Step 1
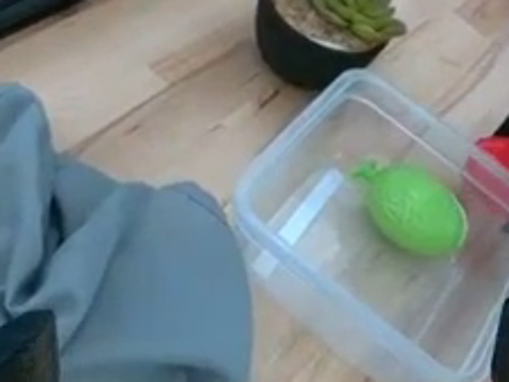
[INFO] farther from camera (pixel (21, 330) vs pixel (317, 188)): pixel (317, 188)
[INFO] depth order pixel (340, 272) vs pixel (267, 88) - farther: pixel (267, 88)
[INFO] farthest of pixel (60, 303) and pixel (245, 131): pixel (245, 131)
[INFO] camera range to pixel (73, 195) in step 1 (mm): 407
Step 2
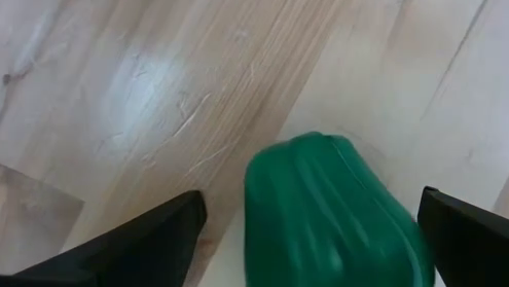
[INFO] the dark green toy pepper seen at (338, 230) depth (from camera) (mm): 81
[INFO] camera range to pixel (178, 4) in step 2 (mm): 98
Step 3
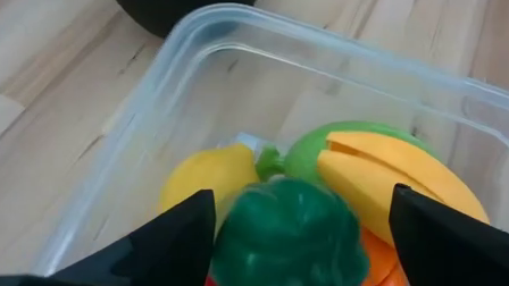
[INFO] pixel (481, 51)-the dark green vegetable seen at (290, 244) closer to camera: dark green vegetable seen at (290, 244)
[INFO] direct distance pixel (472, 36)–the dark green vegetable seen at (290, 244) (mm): 242
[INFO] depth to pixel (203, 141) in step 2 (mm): 103
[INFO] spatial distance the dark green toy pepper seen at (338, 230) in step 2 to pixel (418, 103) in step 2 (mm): 54
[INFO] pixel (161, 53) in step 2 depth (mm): 99
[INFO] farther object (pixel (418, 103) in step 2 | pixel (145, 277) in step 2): pixel (418, 103) in step 2
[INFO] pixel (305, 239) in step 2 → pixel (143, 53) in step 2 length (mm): 69
